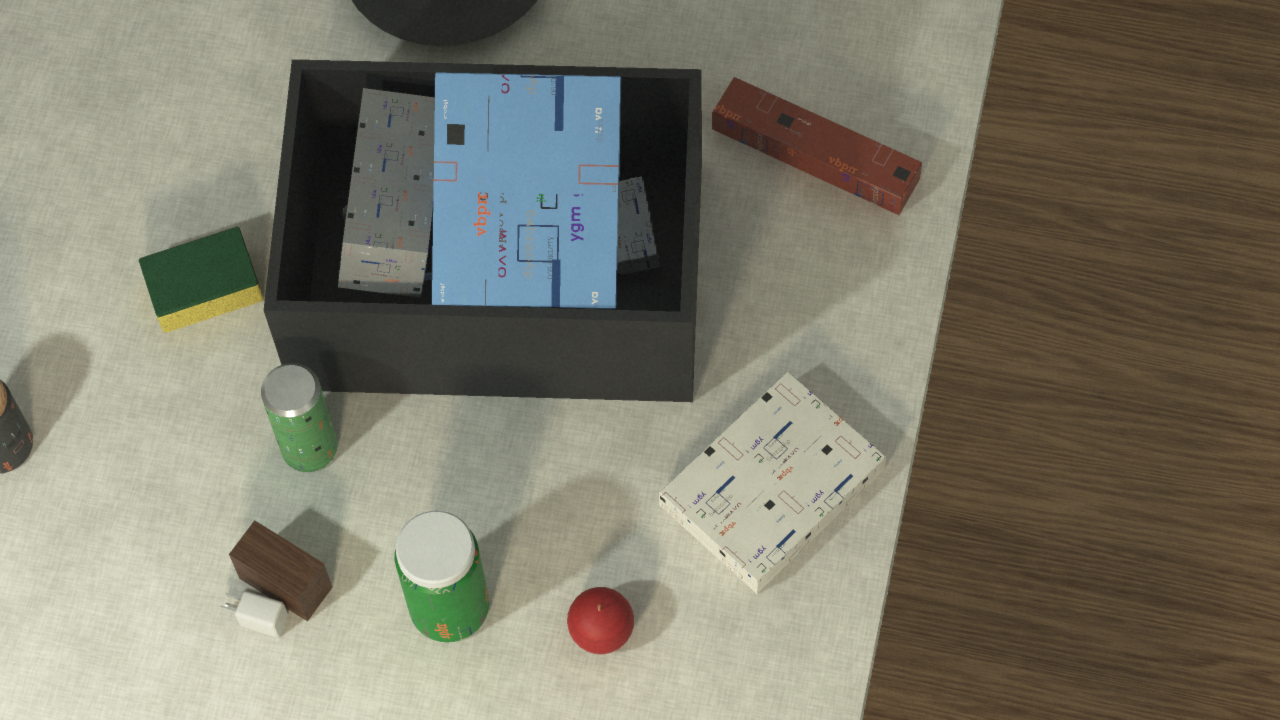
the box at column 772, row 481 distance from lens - 2.52 metres
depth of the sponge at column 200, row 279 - 2.61 metres
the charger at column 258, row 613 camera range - 2.47 metres
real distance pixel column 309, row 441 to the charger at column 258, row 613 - 0.16 metres
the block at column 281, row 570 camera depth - 2.46 metres
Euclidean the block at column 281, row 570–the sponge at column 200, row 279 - 0.32 metres
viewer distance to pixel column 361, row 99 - 2.60 metres
